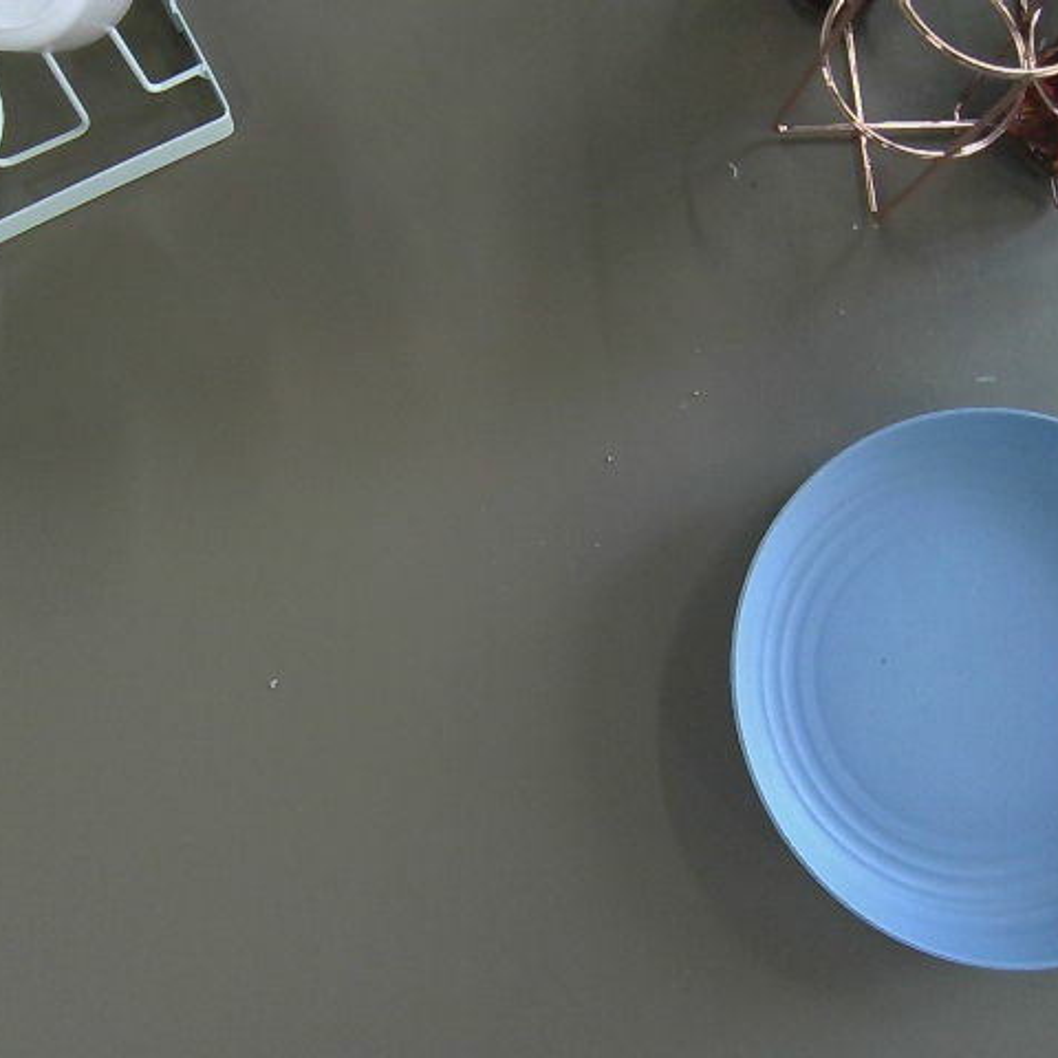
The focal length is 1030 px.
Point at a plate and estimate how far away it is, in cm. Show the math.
Pixel: (940, 640)
Edges: (940, 413), (940, 955)
Size in the image = 955 - 413 = 542 px
Real size ≈ 21.8 cm
Distance from the camera = focal length × real size / size in the image = 1030 × 21.8 / 542 = 41.4 cm
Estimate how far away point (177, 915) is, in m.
0.407
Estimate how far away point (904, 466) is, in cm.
43.5
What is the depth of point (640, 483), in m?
0.443
